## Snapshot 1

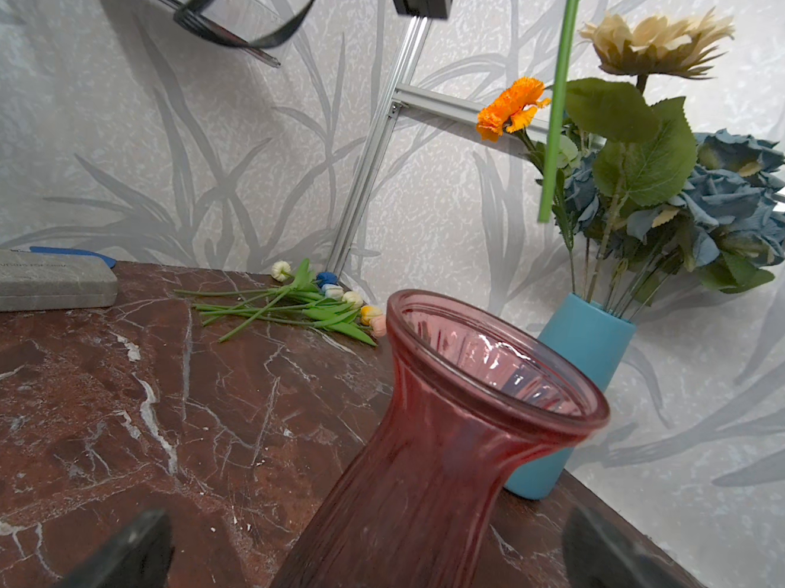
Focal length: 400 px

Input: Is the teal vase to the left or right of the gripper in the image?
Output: right
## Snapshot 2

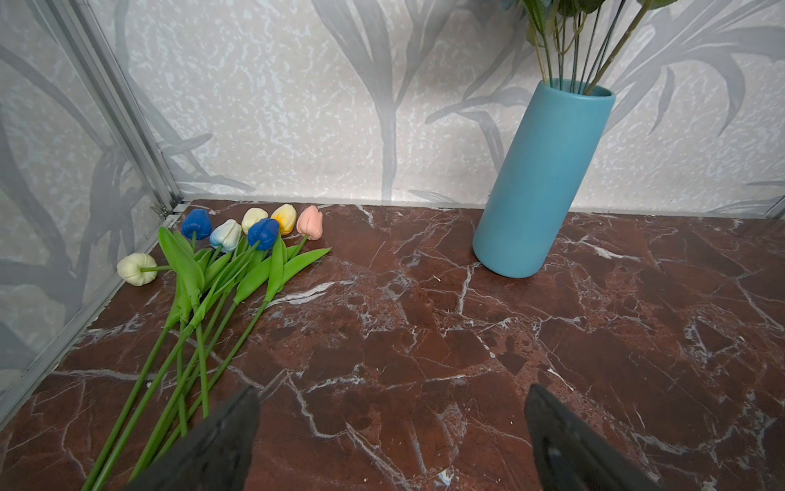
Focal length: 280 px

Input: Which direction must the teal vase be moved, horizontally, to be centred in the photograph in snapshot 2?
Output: left
